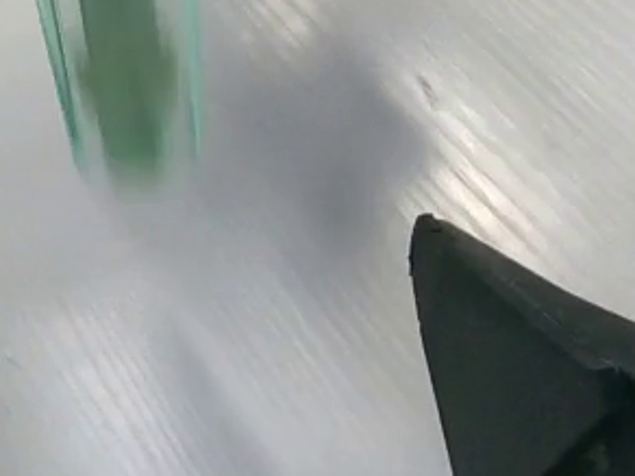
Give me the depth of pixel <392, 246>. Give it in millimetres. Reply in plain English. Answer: Pixel <392, 246> appears at a camera distance of 244 millimetres.
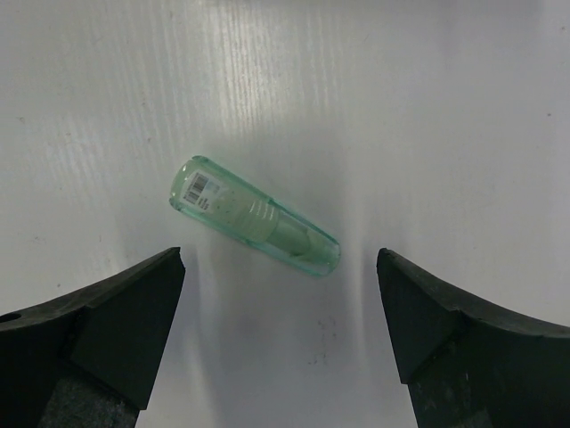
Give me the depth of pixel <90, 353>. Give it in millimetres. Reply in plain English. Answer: Pixel <90, 353> appears at a camera distance of 82 millimetres.
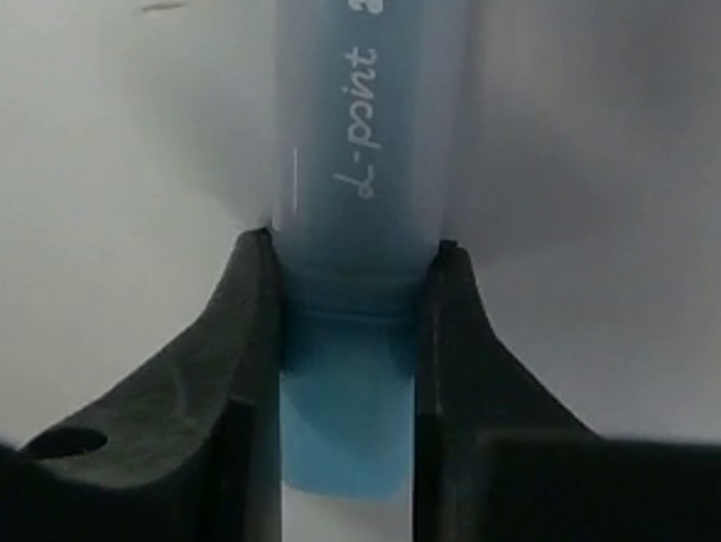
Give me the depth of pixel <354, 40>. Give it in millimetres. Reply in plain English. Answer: Pixel <354, 40> appears at a camera distance of 116 millimetres.
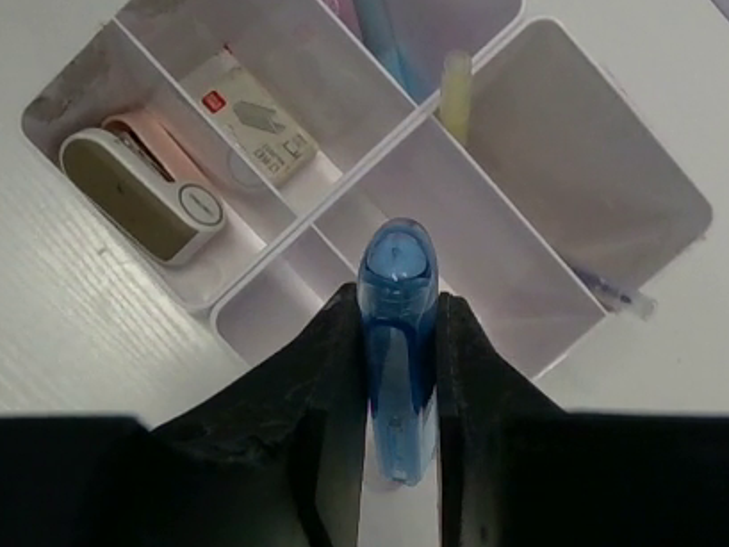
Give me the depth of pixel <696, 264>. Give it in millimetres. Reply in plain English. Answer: Pixel <696, 264> appears at a camera distance of 377 millimetres.
